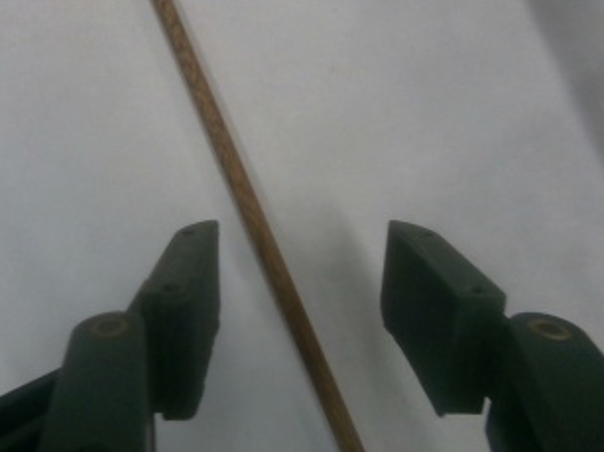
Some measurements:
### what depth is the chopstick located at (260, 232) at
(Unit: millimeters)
128 mm.

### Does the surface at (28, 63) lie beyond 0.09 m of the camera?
Yes.

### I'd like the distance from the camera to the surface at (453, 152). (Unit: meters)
0.131 m.

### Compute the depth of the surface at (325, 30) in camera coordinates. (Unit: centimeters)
12.7 cm.

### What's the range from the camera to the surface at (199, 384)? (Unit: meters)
0.077 m.

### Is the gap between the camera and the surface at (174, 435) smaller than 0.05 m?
No.

